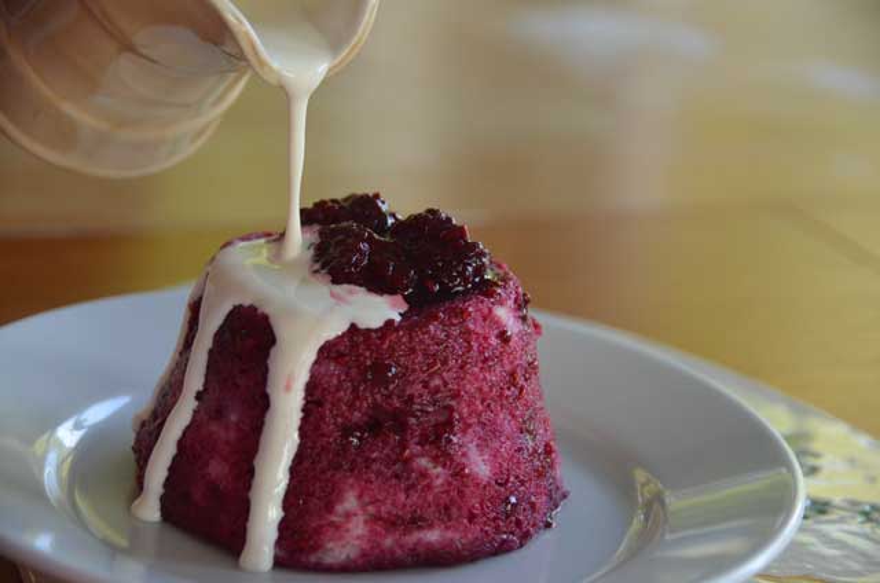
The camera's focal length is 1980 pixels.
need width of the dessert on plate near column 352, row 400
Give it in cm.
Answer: 7.6 cm
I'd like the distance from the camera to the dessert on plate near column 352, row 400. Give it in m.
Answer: 0.369 m
